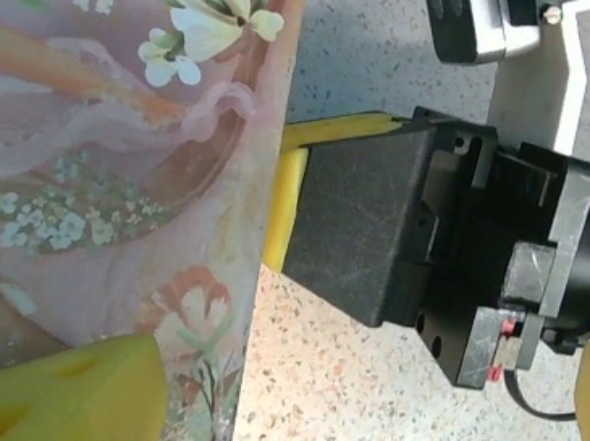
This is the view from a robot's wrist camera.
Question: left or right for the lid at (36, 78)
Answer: left

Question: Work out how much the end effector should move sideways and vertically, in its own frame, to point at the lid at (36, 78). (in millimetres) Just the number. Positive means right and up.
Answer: [-46, 41]

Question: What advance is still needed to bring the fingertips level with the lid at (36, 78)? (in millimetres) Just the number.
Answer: 13

